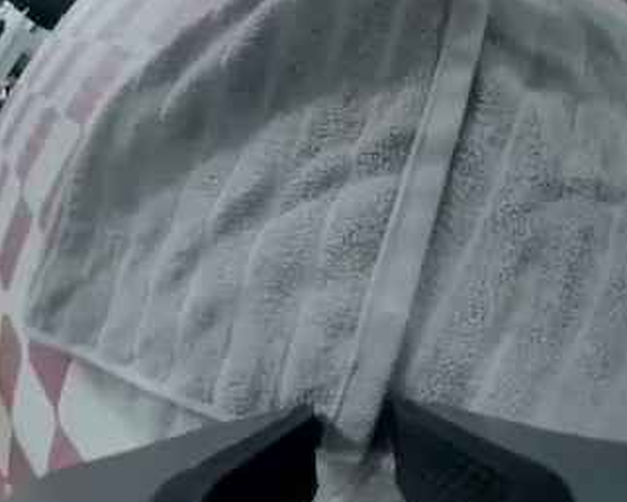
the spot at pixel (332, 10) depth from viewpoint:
14 centimetres
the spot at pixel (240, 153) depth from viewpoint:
15 centimetres
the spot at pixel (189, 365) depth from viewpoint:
14 centimetres
